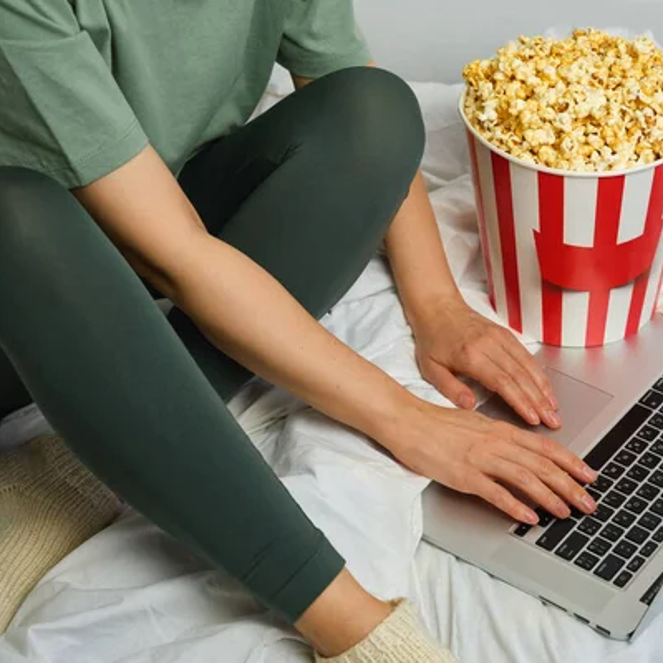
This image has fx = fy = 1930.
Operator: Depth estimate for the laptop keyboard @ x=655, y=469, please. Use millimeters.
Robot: It's about 1459 mm away.
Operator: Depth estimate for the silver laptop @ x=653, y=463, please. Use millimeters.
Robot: It's about 1467 mm away.
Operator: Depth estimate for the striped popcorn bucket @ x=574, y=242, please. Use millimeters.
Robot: It's about 1502 mm away.
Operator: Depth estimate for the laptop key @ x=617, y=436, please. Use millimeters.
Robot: It's about 1493 mm away.
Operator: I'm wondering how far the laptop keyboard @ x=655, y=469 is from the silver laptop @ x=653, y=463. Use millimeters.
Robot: That's roughly 8 mm.
